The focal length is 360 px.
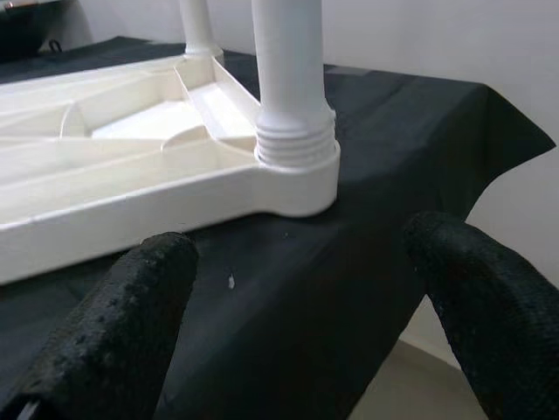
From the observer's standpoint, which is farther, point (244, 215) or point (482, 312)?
point (244, 215)

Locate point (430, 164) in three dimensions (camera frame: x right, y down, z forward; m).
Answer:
(0.130, -0.040, 0.313)

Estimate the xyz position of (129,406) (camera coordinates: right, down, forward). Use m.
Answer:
(-0.026, 0.034, 0.061)

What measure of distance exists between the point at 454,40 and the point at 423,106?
0.528 ft

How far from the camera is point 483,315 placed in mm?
70

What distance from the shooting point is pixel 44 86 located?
0.434 metres

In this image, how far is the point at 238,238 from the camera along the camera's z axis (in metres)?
0.230

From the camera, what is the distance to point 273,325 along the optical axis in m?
0.194

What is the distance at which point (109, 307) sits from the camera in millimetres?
62

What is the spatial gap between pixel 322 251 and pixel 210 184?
0.084 metres

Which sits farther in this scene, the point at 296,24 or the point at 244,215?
the point at 244,215

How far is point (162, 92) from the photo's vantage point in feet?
1.473

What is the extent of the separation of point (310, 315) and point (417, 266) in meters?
0.130

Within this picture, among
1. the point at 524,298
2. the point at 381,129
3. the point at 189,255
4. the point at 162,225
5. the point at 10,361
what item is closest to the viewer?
the point at 524,298

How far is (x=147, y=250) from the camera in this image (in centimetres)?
7.8

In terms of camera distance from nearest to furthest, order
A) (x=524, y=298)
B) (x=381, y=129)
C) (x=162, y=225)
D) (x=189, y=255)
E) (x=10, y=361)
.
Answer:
(x=524, y=298) < (x=189, y=255) < (x=10, y=361) < (x=162, y=225) < (x=381, y=129)

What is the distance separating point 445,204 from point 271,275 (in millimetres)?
208

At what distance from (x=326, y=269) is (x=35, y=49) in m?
0.967

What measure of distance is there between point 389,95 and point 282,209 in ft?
0.837

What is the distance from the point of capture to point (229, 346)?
0.176 metres

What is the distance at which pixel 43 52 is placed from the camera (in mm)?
813

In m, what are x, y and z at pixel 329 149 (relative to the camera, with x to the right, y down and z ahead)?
(0.031, -0.040, 0.233)

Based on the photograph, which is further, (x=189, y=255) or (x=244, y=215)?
(x=244, y=215)
